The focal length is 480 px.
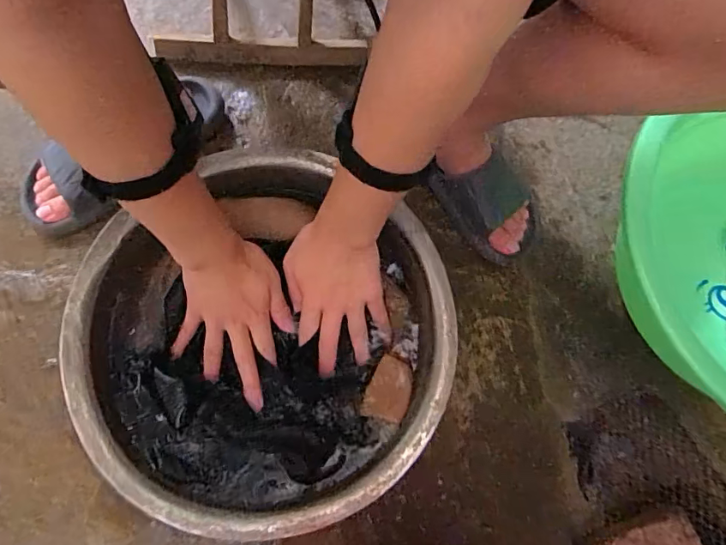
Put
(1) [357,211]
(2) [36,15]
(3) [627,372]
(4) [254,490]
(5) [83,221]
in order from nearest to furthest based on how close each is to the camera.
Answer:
(2) [36,15] → (1) [357,211] → (4) [254,490] → (5) [83,221] → (3) [627,372]

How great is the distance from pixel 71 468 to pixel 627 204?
656 mm

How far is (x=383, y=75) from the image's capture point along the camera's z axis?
0.302 meters

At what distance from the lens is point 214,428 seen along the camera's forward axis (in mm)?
486

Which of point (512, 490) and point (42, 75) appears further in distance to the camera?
point (512, 490)

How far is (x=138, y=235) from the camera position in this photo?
1.666ft

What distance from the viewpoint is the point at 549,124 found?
2.287 feet

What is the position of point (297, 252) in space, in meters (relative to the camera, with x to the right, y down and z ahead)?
(-0.068, -0.021, 0.491)

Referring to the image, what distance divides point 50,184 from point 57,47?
42.6 cm

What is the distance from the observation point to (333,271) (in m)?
0.492

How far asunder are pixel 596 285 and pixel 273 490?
492 mm

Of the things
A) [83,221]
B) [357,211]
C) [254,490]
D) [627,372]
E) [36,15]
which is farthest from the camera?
[627,372]

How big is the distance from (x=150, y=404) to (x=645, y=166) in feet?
1.871

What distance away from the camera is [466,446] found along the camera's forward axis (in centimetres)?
60.3

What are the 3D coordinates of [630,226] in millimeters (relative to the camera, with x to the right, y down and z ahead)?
(267, -48, 497)

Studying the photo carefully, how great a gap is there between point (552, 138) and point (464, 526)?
52.1cm

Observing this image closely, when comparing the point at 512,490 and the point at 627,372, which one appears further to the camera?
the point at 627,372

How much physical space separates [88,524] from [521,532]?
1.575ft

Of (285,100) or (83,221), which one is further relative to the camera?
(285,100)

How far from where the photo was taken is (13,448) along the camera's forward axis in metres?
0.531

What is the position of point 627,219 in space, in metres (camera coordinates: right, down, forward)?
(0.266, -0.055, 0.500)

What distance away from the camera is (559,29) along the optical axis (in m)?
0.328

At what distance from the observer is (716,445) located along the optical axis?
62.3 centimetres
